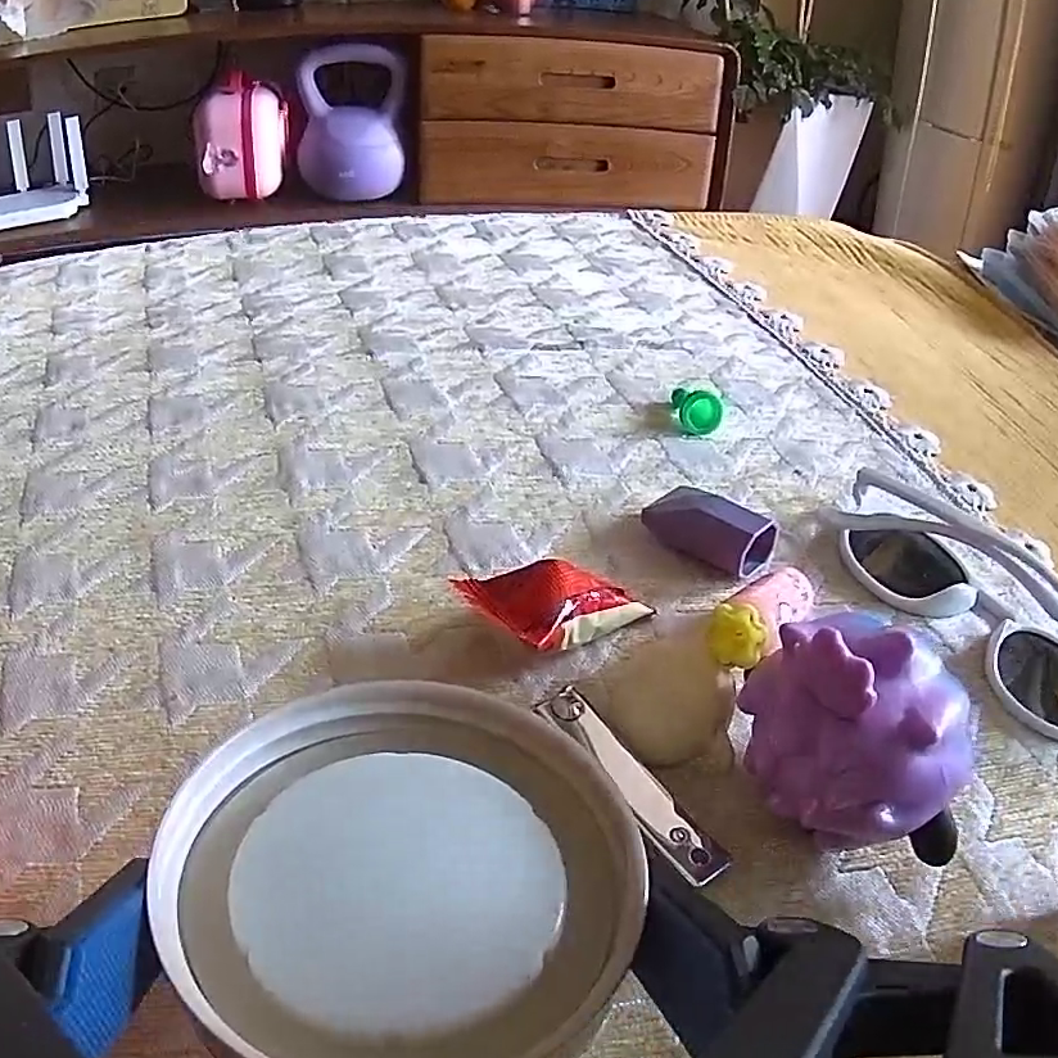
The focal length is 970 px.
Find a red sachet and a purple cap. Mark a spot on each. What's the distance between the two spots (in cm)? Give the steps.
Red sachet: pixel (556, 601), depth ≈ 22.8 cm
Purple cap: pixel (710, 530), depth ≈ 26.6 cm
Difference in the image plane ≈ 5.7 cm
Depth difference = 26.6 - 22.8 = 3.8 cm
Total distance = √(difference in the image plane² + depth difference²) = √(5.7² + 3.8²) = 6.9 cm
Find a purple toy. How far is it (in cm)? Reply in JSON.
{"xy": [858, 736], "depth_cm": 17.1}
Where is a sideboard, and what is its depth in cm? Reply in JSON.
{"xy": [575, 120], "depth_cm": 135.4}
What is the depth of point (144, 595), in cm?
26.4
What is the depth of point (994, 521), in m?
0.294
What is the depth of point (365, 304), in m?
0.403
